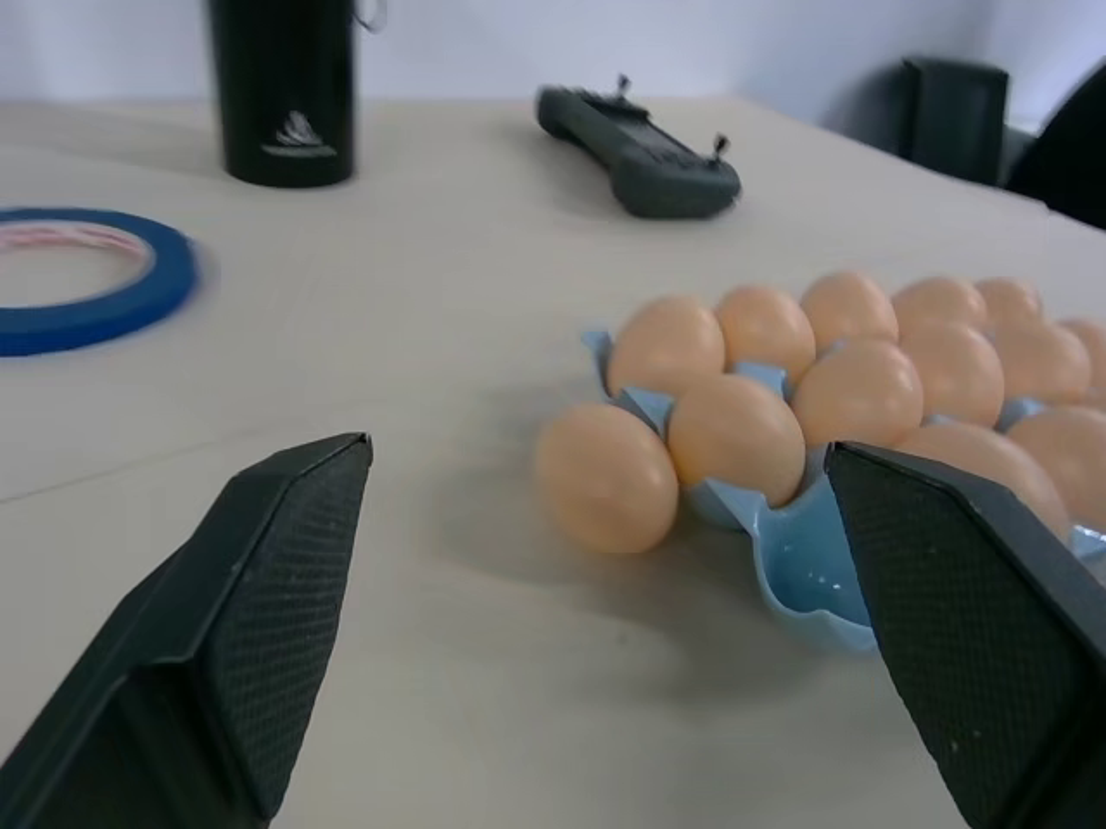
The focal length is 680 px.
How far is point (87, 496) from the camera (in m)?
0.191
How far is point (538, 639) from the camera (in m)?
0.175
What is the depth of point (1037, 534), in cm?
6.7
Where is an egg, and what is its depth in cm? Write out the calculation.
Position in the image: (605, 474)
Endpoints: (606, 405), (606, 551)
Apparent size = 551 - 405 = 146 px
True size ≈ 4.2 cm
Depth = focal length × true size / apparent size = 680 × 4.2 / 146 = 19.6 cm
